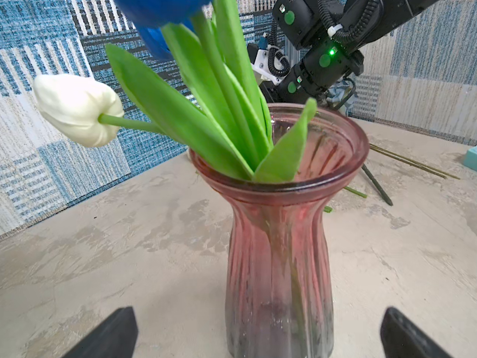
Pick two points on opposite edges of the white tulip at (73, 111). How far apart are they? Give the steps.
True size ≈ 2.9 cm
Edge pixels: (64, 134), (87, 78)
Apparent size = √((87 − 64)² + (134 − 78)²) = 61 px
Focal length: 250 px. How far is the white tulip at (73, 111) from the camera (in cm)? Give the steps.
Distance from the camera = focal length × true size / apparent size = 250 × 2.9 / 61 = 11.9 cm
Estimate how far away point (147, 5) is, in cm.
6.4
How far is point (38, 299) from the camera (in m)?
0.32
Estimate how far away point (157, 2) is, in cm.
6.4
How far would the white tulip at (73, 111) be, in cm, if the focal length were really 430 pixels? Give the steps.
Distance from the camera = focal length × true size / apparent size = 430 × 2.9 / 61 = 20.4 cm
